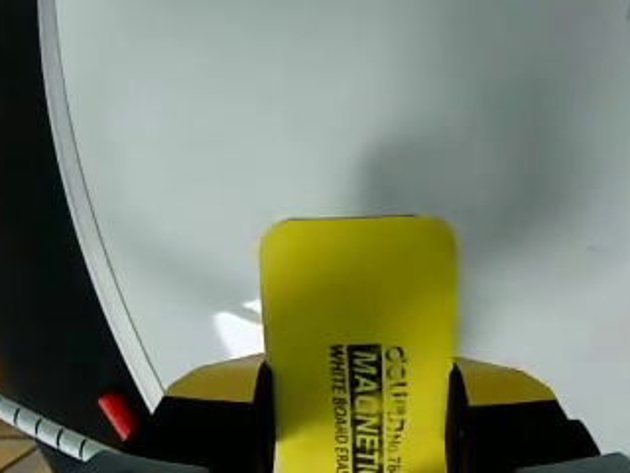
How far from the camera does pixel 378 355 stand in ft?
0.31

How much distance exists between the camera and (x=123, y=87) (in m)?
0.21

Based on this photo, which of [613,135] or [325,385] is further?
[613,135]

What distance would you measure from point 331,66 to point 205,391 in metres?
0.16

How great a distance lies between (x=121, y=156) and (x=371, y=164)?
5.35 inches

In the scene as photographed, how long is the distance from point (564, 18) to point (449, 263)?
16.7cm

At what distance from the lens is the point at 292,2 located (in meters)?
0.19

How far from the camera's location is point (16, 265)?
23.5cm

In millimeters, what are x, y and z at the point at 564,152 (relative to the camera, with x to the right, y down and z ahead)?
(120, -38, 172)

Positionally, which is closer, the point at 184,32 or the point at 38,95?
the point at 184,32

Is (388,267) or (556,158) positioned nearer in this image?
(388,267)

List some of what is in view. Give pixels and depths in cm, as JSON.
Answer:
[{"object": "eraser", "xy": [359, 292], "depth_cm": 9.5}]

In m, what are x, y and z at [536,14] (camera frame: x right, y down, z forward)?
(0.112, -0.111, 0.167)

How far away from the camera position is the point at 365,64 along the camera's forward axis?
0.604 feet

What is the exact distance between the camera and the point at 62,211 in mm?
221

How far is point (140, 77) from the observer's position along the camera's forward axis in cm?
20.4

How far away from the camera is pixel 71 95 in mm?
213

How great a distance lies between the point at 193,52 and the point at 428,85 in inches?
4.83
